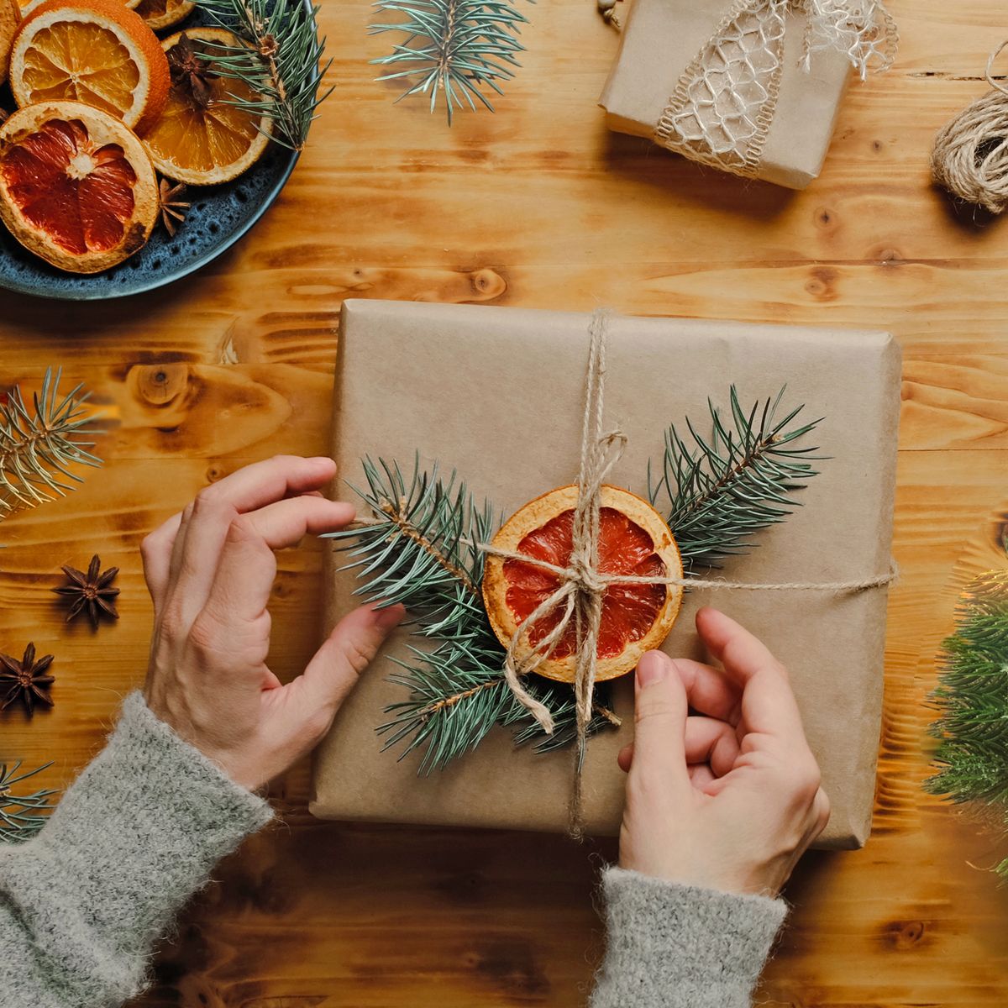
The camera's distance to the spot at (151,441) is greater than its distance to the dried citrus slice on gift located at (616,556) by 0.118m.
In terms of distance to the camera, between the spot at (532,189) and the spot at (210,752) the larger belongs to the spot at (532,189).
Relative to the camera, the kraft paper wrapped gift box located at (533,449) sits at a depth of 0.650m.
From the lens, the spot at (837,496) is about 0.646m away.
The 3D distance between the kraft paper wrapped gift box located at (533,449) and the dried citrus slice on gift located at (616,556) comes to 0.070m.
